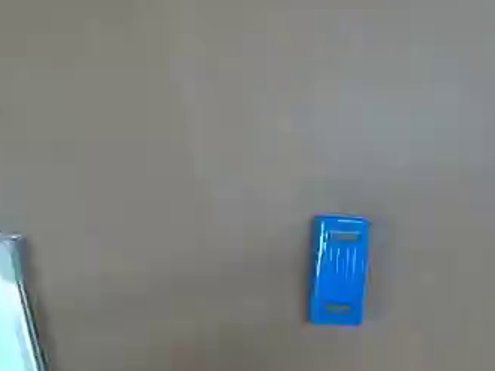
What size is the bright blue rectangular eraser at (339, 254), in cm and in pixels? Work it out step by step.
Physical size ~ 10.7 cm
Edge pixels: (335, 323), (342, 216)
Apparent size = sqrt((342 - 335)**2 + (323 - 216)**2) = 107 px
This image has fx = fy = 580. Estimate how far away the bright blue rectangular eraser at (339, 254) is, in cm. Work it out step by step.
Distance from the camera = focal length * physical size / apparent size = 580 * 10.7 / 107 = 58.0 cm
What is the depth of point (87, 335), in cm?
61.7
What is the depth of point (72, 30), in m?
0.581
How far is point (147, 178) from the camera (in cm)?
59.7
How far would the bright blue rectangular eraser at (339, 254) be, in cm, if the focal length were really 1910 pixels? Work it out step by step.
Distance from the camera = focal length * physical size / apparent size = 1910 * 10.7 / 107 = 191.0 cm
